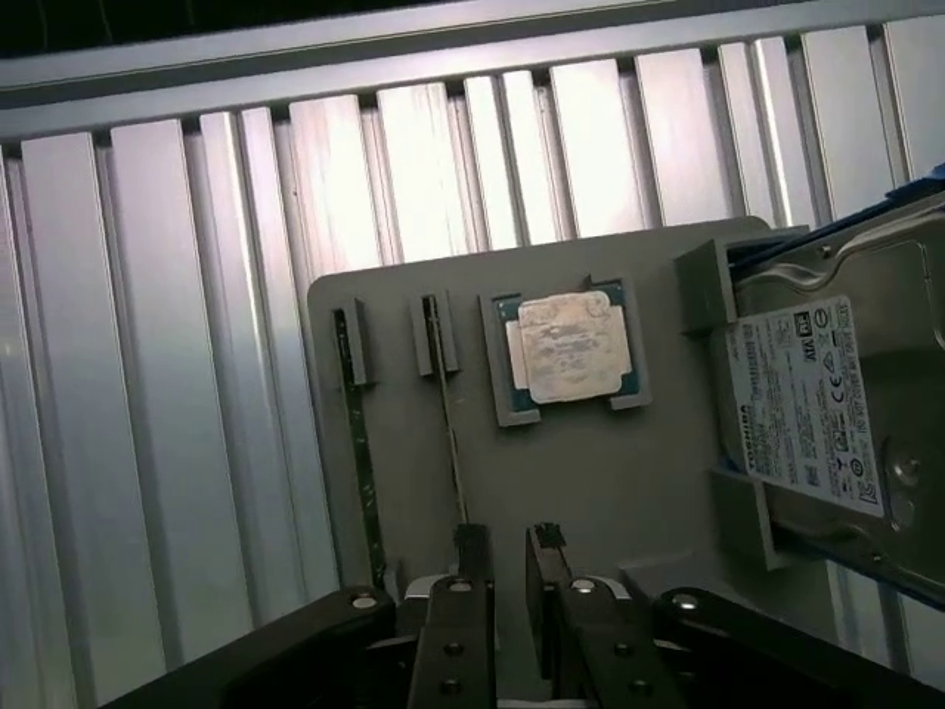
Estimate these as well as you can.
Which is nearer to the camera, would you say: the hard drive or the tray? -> hard drive
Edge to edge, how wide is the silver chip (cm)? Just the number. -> 4.4
